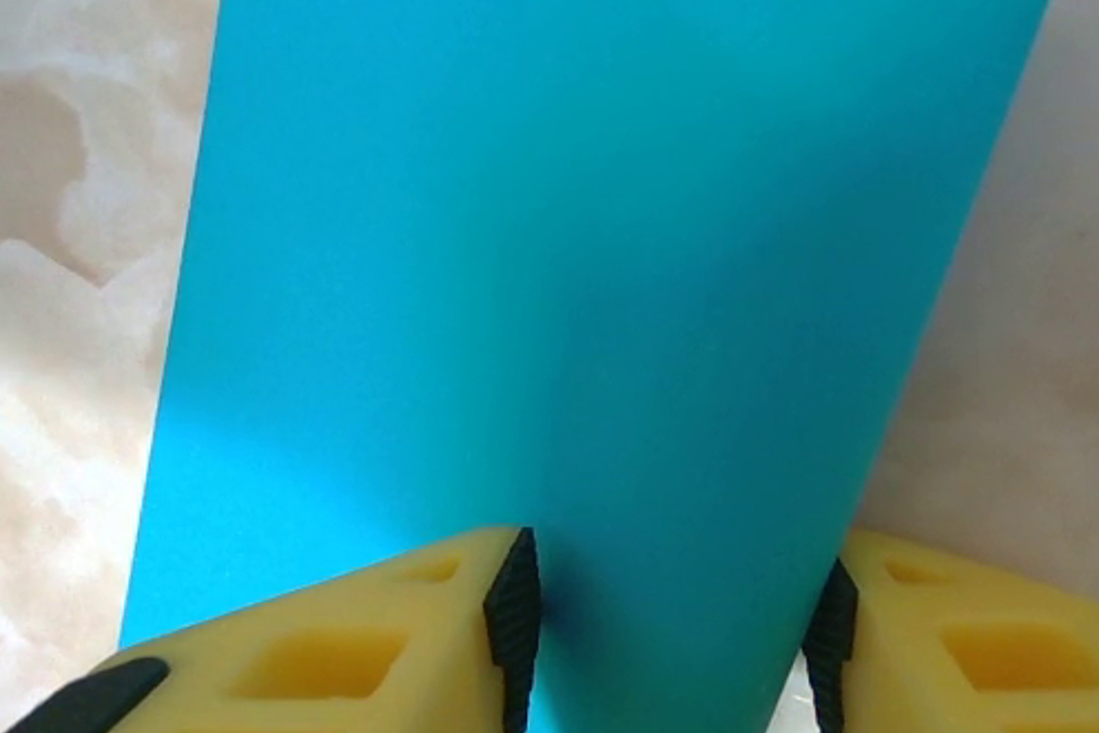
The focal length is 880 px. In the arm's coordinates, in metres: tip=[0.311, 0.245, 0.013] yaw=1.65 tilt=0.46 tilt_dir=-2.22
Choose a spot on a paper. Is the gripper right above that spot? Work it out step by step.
Paper: pixel (592, 162)
Going straight down, the gripper lands at: (675, 568)
Offset right in the picture: about -0.010 m
Offset up in the picture: about 0.044 m
Picture right, in the arm's axes = (cos(yaw), sin(yaw)) = (cos(1.65), sin(1.65)) = (-0.079, 0.997)
Picture up, in the arm's axes = (-sin(yaw), cos(yaw)) = (-0.997, -0.079)
Move = offset right * picture right + offset up * picture up = -0.010 * (-0.079, 0.997) + 0.044 * (-0.997, -0.079) = (-0.043, -0.013) m
Goal = tip + move = (0.311, 0.245) + (-0.043, -0.013) = (0.268, 0.232) m
Distance to move = sqrt((-0.043)^2 + (-0.013)^2) = 0.045 m
Lined up (within 0.02 m)? 0.045 >= 0.02, so no
